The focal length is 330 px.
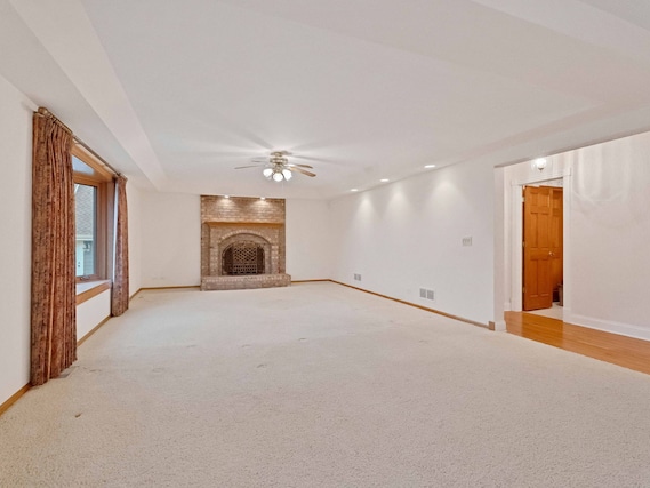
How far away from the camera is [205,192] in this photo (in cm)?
837

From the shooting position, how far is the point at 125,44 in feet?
7.11

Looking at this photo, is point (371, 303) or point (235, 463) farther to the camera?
point (371, 303)

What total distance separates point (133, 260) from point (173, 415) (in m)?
5.78

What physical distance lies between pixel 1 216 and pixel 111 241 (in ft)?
10.1

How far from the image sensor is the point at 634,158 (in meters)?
4.19

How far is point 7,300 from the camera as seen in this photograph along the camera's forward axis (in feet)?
7.94

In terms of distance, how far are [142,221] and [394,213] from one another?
6.02 m

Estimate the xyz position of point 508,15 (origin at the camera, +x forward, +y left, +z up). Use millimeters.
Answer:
(1607, -892, 1107)

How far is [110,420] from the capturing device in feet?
7.23

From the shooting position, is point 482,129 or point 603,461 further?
point 482,129

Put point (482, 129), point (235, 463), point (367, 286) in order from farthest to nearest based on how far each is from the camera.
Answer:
point (367, 286), point (482, 129), point (235, 463)

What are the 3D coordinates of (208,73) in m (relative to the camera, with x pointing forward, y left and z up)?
(2.58, 0.90, 1.31)

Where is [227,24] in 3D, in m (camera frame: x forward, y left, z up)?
(1.98, 0.57, 1.30)

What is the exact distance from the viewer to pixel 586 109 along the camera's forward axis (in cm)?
298

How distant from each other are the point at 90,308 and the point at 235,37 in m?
3.89

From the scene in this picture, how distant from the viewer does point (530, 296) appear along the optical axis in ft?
19.0

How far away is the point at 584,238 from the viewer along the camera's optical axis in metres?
4.76

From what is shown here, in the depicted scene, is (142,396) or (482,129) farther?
(482,129)

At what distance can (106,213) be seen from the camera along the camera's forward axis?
5227 mm

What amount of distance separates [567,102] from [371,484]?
3.35 meters

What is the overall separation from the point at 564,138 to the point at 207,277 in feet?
24.8

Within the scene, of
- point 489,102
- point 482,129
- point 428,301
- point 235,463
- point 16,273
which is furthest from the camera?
point 428,301
